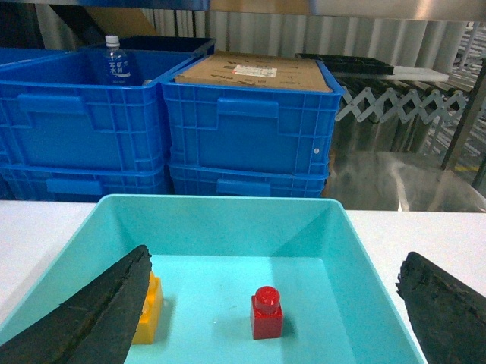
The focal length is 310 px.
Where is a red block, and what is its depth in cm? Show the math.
Location: (266, 312)
Endpoints: (251, 312), (282, 312)
Size in the image = 282 - 251 = 31 px
True size ≈ 3.2 cm
Distance from the camera = focal length * true size / size in the image = 310 * 3.2 / 31 = 32.0 cm
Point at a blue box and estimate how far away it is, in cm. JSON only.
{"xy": [220, 220], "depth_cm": 41.5}
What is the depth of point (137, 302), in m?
0.089
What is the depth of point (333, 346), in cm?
32.7
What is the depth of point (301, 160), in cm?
56.5
